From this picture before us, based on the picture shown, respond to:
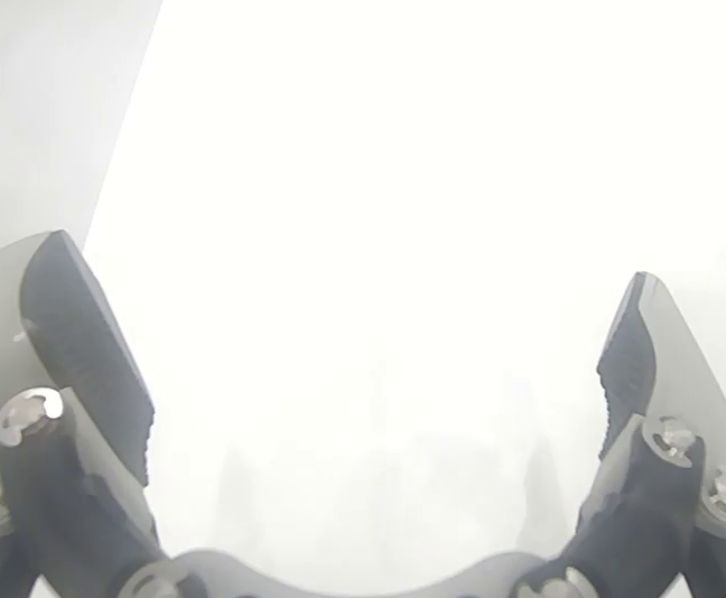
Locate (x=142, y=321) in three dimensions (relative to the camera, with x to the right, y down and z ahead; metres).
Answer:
(-0.104, 0.011, 0.256)

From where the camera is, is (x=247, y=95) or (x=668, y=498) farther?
(x=247, y=95)

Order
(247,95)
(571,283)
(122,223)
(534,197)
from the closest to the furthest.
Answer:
(571,283)
(534,197)
(122,223)
(247,95)

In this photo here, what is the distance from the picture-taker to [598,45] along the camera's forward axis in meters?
0.308

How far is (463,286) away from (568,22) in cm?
20.3

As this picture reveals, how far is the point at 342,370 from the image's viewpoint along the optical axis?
0.230 metres

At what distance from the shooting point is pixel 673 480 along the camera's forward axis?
0.078 meters

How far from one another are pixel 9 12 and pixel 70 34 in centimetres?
38.6

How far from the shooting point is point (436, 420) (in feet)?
0.704

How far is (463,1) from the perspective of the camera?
0.345m

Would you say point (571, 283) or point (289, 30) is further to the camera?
point (289, 30)

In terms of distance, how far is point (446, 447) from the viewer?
0.209 meters

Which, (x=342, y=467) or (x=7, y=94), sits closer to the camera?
(x=342, y=467)

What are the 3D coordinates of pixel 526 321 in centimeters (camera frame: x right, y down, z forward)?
(6.9, 1.0, 22.9)

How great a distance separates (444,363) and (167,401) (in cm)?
11.9

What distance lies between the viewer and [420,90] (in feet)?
1.013

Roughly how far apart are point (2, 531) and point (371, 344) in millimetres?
167

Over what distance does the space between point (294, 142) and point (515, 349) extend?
0.169 m

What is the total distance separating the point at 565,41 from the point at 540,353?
0.207 metres

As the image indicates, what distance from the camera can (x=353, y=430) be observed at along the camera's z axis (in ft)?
0.711

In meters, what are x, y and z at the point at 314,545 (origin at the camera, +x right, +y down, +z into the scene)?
(-0.017, 0.088, 0.198)

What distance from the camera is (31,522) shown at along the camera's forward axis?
0.229 feet

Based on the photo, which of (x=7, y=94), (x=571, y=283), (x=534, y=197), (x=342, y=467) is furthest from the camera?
(x=7, y=94)
